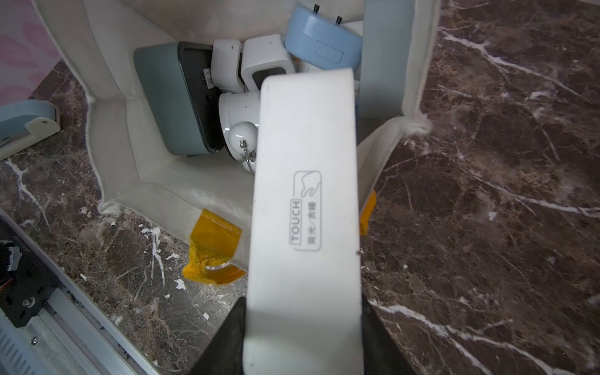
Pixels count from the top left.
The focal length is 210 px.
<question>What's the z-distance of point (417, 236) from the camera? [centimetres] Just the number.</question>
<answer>26.2</answer>
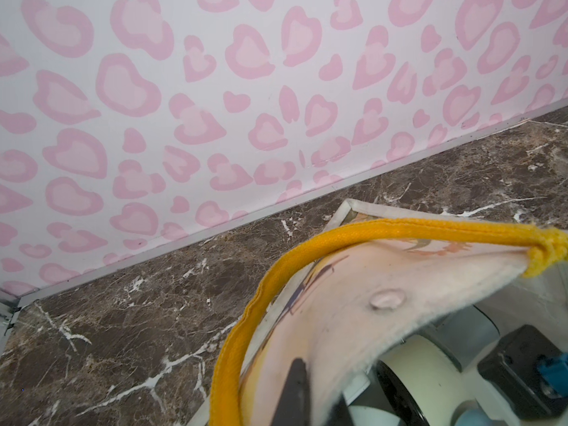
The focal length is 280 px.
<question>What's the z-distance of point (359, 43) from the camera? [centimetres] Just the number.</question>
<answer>38.7</answer>
